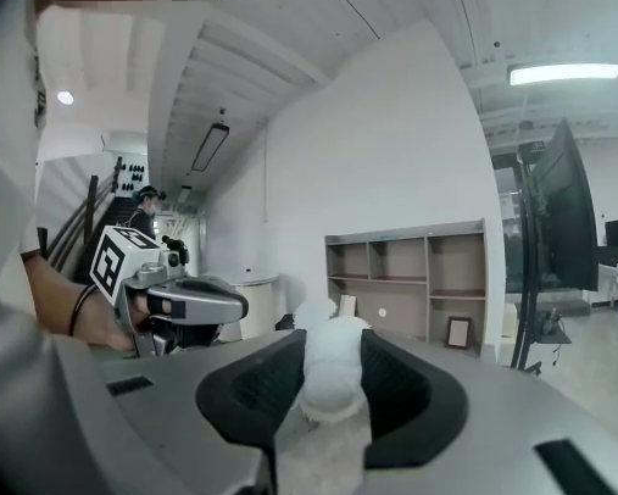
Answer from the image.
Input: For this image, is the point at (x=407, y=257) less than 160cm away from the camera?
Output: Yes.
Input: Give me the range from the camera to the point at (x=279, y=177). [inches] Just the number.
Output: 71.9
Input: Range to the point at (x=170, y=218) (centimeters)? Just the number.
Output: 526.5
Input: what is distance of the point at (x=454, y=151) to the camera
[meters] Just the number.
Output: 0.692
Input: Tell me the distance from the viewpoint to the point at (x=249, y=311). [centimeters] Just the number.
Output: 139.5
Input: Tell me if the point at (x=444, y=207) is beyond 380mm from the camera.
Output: Yes.
